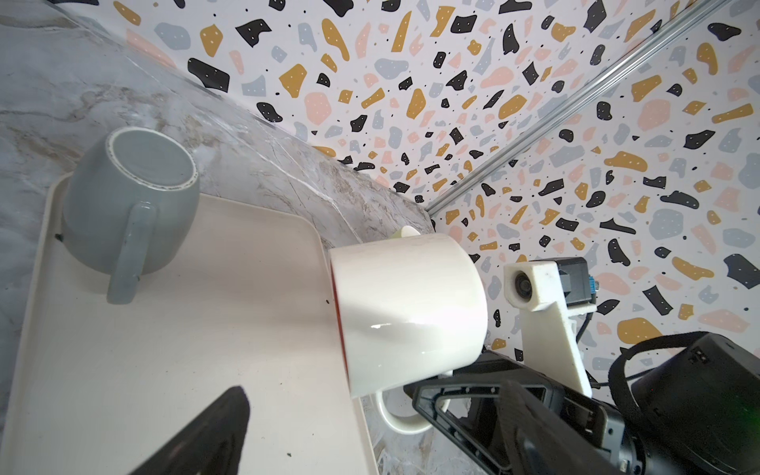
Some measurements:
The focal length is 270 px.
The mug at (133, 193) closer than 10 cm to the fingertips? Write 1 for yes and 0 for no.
0
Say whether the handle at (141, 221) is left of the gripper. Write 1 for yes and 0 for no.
1
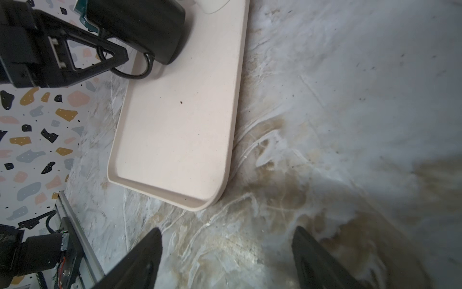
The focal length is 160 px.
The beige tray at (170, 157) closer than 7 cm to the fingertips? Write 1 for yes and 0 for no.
0
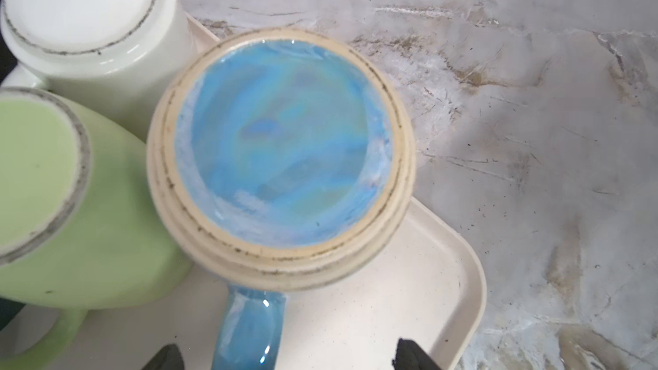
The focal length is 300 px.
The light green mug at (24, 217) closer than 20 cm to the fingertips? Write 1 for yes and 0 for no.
1
